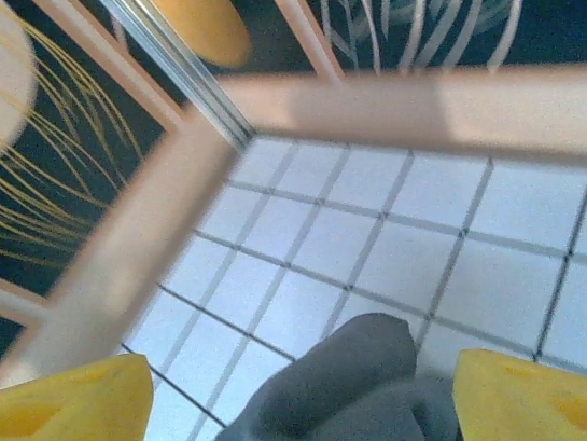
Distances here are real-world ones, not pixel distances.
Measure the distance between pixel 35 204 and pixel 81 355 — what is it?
0.791 feet

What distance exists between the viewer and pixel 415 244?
484 mm

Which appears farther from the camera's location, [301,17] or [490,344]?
[301,17]

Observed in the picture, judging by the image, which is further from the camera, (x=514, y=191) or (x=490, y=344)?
(x=514, y=191)

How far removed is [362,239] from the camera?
1.712 ft

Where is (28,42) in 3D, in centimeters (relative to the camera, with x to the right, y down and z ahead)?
(-33.3, -22.4, 52.7)

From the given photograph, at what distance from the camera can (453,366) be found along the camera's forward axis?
1.304 ft

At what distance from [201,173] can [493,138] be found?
1.546 feet

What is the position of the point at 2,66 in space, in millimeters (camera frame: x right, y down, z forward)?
(-356, -189, 513)

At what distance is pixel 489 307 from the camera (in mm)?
409

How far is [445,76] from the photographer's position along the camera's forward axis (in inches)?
17.57

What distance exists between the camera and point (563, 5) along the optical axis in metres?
0.33

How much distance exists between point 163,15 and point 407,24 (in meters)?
0.37

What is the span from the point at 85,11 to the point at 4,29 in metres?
0.10

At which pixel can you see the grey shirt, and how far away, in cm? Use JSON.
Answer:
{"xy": [347, 396], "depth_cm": 34.6}

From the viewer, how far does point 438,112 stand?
0.49m

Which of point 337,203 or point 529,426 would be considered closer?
point 529,426

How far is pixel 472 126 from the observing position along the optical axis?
19.09 inches
